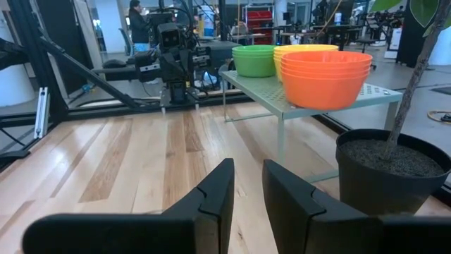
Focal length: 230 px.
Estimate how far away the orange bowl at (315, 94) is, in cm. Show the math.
True size ~ 9.5 cm
Opposite edges: (284, 89), (358, 93)
Size in the image = sqrt((358 - 284)**2 + (93 - 89)**2) = 74 px
Depth = focal length * true size / size in the image = 230 * 9.5 / 74 = 29.5 cm
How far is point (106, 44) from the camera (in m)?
3.98
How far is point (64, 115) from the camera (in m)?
0.69
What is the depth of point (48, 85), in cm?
64.4
